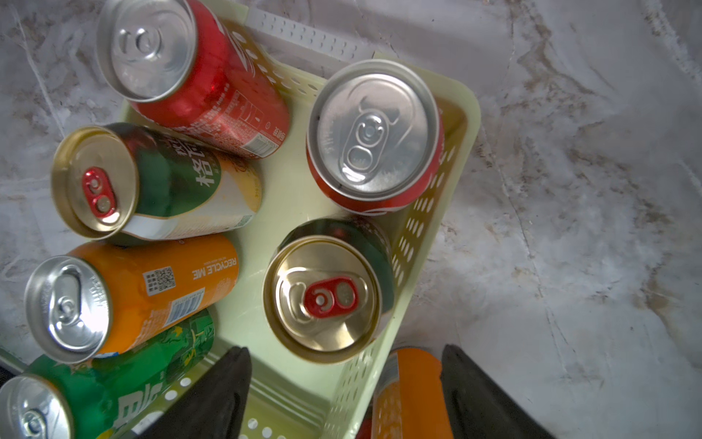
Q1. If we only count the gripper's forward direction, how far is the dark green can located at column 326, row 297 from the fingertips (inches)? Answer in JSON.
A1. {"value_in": 0.8}

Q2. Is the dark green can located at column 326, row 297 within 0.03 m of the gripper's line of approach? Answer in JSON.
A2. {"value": true}

